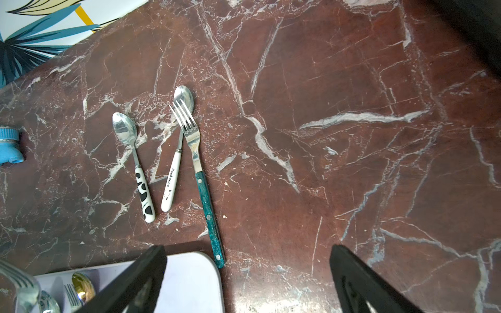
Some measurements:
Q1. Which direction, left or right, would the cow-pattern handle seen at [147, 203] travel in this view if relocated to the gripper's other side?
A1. Right

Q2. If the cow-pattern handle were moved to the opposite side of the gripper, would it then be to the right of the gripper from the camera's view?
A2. Yes

